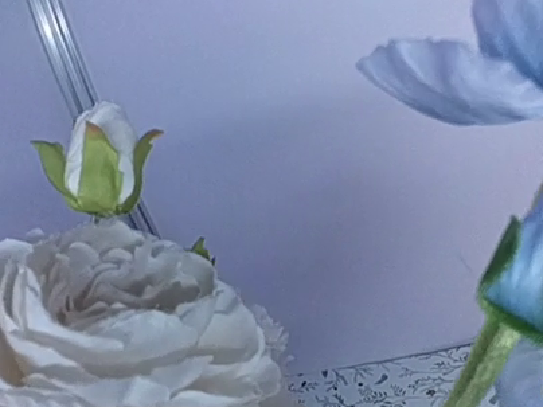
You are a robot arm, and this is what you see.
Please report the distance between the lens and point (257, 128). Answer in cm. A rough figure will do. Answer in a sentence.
Point (257, 128) sits about 59 cm away.
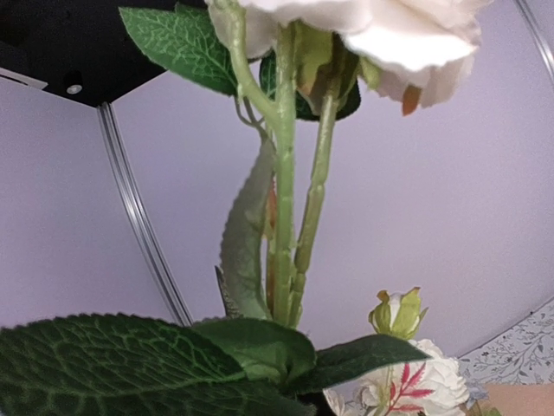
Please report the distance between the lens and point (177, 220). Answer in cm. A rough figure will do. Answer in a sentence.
Point (177, 220) sits about 63 cm away.
